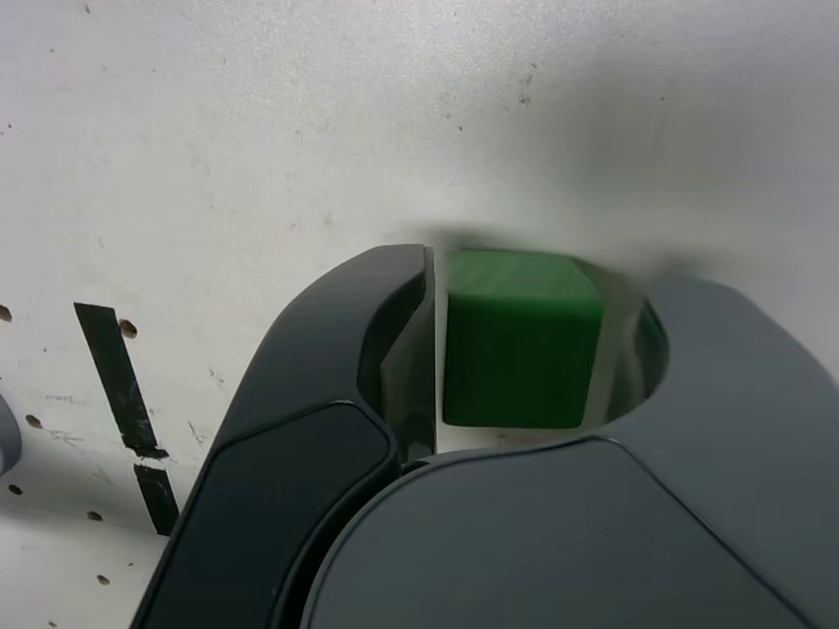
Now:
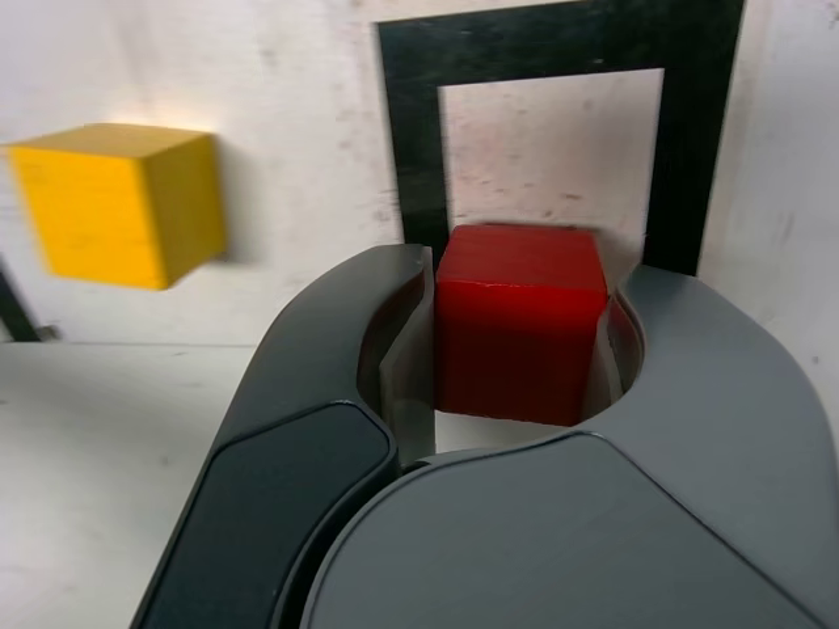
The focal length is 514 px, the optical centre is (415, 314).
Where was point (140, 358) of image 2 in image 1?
hidden
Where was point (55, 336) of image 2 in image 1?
hidden
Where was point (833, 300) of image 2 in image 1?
out of view
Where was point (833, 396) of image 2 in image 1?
out of view
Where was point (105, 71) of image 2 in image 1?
hidden
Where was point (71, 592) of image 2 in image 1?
out of view
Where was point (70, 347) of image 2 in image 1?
hidden
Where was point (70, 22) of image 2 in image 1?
hidden
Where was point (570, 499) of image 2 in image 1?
on the gripper
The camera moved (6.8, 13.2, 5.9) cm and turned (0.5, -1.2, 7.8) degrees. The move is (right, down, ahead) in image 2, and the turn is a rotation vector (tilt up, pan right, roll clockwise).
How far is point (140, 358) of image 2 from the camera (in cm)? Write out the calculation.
In image 1: hidden, so can't triangulate
Estimated depth: about 22.3 cm
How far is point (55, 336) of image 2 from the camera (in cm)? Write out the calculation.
In image 1: hidden, so can't triangulate
Estimated depth: about 22.5 cm
